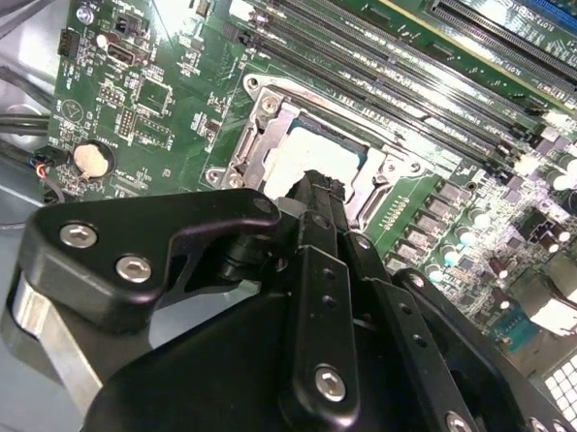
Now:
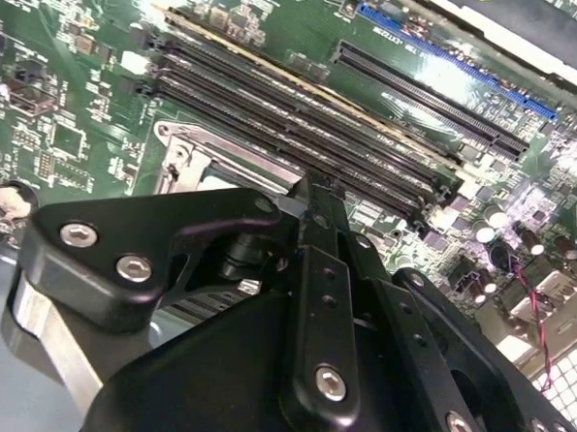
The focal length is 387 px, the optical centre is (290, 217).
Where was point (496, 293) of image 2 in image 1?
[566, 245]
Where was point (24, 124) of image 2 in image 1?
[111, 80]
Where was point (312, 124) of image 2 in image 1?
[401, 75]
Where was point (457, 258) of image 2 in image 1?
[529, 210]
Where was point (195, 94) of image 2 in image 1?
[288, 46]
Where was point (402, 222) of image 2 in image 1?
[480, 173]
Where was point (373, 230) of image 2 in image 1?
[450, 182]
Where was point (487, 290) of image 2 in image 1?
[561, 238]
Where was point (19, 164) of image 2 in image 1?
[100, 122]
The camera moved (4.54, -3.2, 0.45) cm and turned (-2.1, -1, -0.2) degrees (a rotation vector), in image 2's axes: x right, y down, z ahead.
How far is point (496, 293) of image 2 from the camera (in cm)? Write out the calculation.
Same point in image 1: (566, 245)
Lens distortion: small
Corrected for the turn = (566, 245) rotated by (2.1, 1, 0.2) degrees = (576, 232)
Shift in x = 576 - 496 = 80 px
Pixels from centre = 576 - 290 = 286 px
Depth = (focal length * move right - pixels from centre * move ahead) / shift = (387 * 4.54 - 286 * 0.45) / 80 = (1756.98 - 128.7) / 80 = 1628.28 / 80 = 20.4 cm
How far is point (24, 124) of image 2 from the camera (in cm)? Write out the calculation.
Same point in image 1: (111, 80)
Lens distortion: small
Corrected for the turn = (111, 80) rotated by (2.1, 1, 0.2) degrees = (117, 64)
Shift in x = 117 - 24 = 93 px
Pixels from centre = 117 - 290 = -173 px
Depth = (focal length * move right - pixels from centre * move ahead) / shift = (387 * 4.54 - (-173) * 0.45) / 93 = (1756.98 - (-77.85)) / 93 = 1834.83 / 93 = 19.7 cm
